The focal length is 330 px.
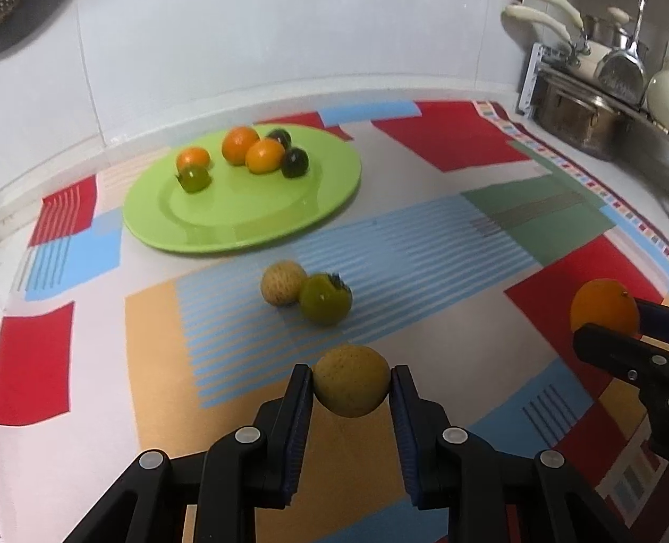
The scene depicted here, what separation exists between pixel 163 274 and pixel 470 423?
0.216m

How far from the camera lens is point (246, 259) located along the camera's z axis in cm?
22.1

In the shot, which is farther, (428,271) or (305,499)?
(428,271)

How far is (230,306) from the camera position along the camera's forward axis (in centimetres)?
19.2

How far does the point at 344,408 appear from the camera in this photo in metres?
0.104

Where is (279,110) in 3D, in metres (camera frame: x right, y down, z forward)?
(-0.071, -0.205, 0.375)

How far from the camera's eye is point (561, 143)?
1.473ft

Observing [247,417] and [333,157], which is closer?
[247,417]

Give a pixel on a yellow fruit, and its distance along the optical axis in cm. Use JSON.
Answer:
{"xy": [352, 380], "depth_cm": 10.3}

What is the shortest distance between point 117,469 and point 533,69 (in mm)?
764

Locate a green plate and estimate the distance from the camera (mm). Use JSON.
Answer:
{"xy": [243, 229], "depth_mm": 228}

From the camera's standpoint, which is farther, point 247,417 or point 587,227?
point 587,227

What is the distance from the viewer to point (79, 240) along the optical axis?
24.4 centimetres

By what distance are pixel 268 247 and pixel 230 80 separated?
0.834 feet

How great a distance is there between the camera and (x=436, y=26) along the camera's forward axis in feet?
1.232

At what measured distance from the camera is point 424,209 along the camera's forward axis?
26.5 centimetres

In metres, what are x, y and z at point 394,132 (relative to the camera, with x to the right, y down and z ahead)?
(0.074, -0.177, 0.383)

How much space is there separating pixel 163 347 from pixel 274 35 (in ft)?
1.187

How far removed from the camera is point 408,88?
1.398ft
